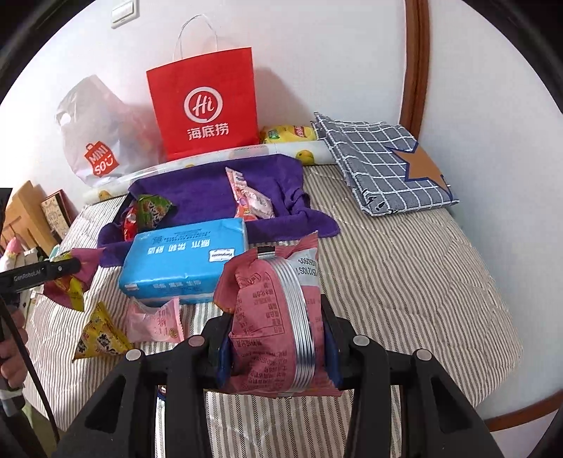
Input: Please report the distance between the lens and the checked cloth located at column 384, row 162. Measure in mm.
Output: Looks like 402 millimetres.
Input: Check if the dark pink snack bag located at column 274, row 324 is closer to camera than the green packet located at column 154, row 207.
Output: yep
Input: Which is more close to camera, point column 113, row 134 or point column 435, row 263?
Output: Point column 435, row 263 sits closer.
